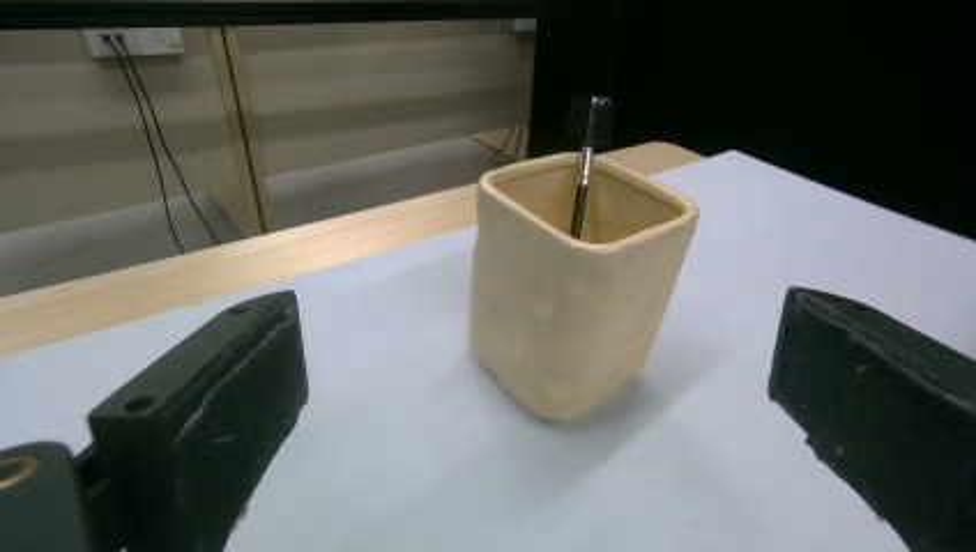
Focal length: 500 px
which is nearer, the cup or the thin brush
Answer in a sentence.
The cup is closer.
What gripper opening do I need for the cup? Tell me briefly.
Maybe 10.0 centimetres.
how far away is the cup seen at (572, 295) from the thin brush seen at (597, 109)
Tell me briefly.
Close to 11.1 centimetres.
